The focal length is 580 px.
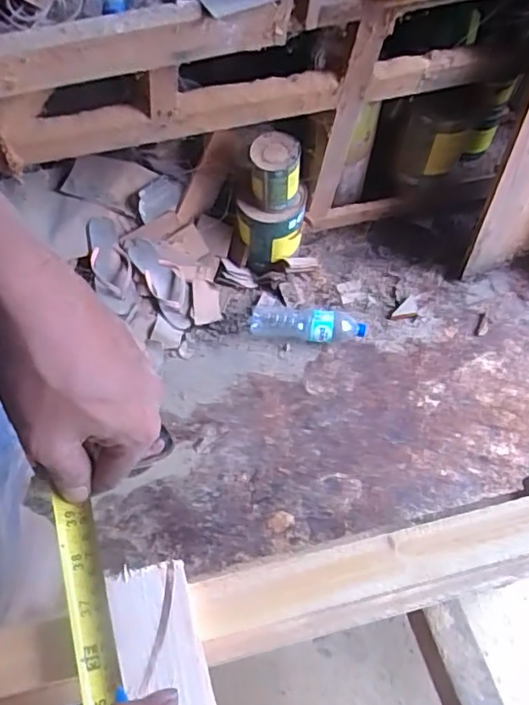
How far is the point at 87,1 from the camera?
88.6 centimetres

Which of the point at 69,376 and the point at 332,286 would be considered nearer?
the point at 69,376

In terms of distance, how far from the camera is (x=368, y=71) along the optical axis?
4.001ft

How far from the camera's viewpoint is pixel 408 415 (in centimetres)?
140.8

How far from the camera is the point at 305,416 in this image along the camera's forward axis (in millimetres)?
1377

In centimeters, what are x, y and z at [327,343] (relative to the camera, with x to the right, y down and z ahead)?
(15.5, -1.6, 146.5)

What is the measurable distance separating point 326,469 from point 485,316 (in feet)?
2.021

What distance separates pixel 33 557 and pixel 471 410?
1161 mm

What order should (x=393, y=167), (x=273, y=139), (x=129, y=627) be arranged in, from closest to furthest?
1. (x=129, y=627)
2. (x=273, y=139)
3. (x=393, y=167)

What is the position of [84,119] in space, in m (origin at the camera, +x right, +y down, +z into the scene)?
(-0.342, -0.431, 1.117)

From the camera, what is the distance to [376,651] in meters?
1.147

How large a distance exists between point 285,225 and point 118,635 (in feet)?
4.000

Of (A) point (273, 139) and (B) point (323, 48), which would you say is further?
(A) point (273, 139)

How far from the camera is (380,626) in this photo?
1169 mm

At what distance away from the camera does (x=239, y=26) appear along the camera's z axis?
853 mm

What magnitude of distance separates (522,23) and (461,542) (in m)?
1.154

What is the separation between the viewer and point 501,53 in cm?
124.6

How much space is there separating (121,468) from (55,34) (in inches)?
27.71

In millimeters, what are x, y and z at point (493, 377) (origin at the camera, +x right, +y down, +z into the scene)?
(573, 70, 1488)

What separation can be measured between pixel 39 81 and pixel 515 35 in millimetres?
912

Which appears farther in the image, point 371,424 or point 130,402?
point 371,424

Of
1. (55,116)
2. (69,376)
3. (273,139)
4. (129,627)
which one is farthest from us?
(273,139)

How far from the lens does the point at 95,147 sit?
114.3 cm
